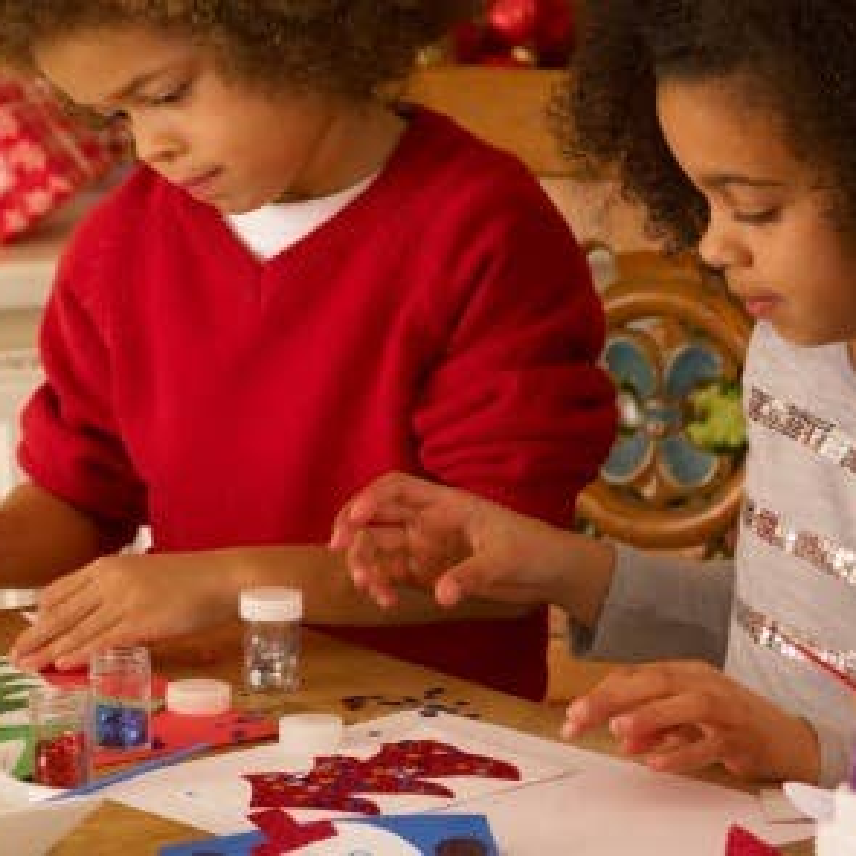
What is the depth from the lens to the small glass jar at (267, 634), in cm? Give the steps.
Opposite edges: (271, 586), (271, 695)
Actual size across the view ~ 5.6 cm
Apparent size = 695 - 586 = 109 px
Focal length ~ 4980 px
Depth = focal length * actual size / apparent size = 4980 * 5.6 / 109 = 255.9 cm
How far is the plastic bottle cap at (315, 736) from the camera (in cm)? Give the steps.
Opposite edges: (277, 732), (344, 735)
Actual size across the view ~ 3.3 cm
Apparent size = sqrt((344 - 277)**2 + (735 - 732)**2) = 67 px
Depth = focal length * actual size / apparent size = 4980 * 3.3 / 67 = 245.3 cm
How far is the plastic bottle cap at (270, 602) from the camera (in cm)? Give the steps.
Opposite edges: (238, 604), (303, 604)
Actual size across the view ~ 3.3 cm
Apparent size = 303 - 238 = 65 px
Depth = focal length * actual size / apparent size = 4980 * 3.3 / 65 = 252.8 cm
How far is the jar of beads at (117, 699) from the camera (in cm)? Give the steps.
Opposite edges: (118, 647), (126, 750)
Actual size across the view ~ 5.2 cm
Apparent size = sqrt((126 - 118)**2 + (750 - 647)**2) = 103 px
Depth = focal length * actual size / apparent size = 4980 * 5.2 / 103 = 251.4 cm
